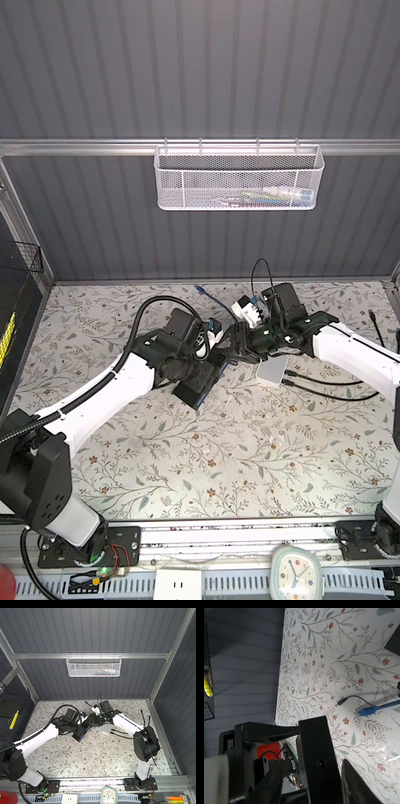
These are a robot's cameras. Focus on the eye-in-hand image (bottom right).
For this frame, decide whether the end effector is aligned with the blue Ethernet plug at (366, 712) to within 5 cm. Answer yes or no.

No.

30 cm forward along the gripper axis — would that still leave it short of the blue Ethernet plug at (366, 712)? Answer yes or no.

No.

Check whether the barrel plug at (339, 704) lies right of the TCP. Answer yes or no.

Yes.

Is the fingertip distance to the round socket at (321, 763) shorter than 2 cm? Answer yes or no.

Yes.

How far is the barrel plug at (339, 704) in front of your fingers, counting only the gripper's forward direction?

~7.2 in.

